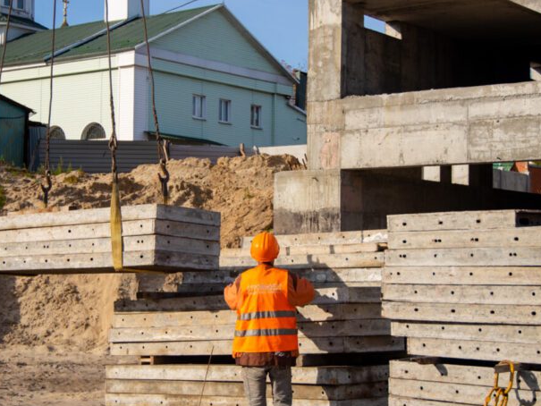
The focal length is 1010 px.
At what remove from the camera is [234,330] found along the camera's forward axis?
893 cm

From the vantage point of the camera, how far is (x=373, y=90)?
2014 centimetres

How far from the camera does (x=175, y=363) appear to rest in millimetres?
9980

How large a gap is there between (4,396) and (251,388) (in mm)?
5571

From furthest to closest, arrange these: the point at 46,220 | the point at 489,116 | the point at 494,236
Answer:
the point at 489,116 > the point at 46,220 > the point at 494,236

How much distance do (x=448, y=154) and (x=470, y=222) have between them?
9.79 m

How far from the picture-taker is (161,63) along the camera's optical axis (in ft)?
128

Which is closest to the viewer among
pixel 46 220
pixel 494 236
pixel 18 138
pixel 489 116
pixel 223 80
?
pixel 494 236

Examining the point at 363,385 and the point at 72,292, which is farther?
the point at 72,292

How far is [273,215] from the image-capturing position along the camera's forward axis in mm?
21244

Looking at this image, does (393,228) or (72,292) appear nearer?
(393,228)

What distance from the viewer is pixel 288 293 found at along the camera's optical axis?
827 cm

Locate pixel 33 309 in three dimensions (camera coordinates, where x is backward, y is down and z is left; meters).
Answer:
(-18.67, 2.00, 4.43)

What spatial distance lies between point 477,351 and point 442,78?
15885mm

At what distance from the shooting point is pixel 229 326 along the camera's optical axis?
924 centimetres

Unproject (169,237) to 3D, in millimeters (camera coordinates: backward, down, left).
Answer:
(-8595, 295, 866)

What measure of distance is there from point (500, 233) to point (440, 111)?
10180 millimetres

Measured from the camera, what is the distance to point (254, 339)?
829 centimetres

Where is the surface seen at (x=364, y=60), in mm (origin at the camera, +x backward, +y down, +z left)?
(-19892, -2814, -1850)

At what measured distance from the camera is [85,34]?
43267mm

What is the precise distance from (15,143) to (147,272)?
977 inches

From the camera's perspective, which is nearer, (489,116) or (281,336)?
(281,336)

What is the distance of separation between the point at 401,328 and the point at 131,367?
307cm
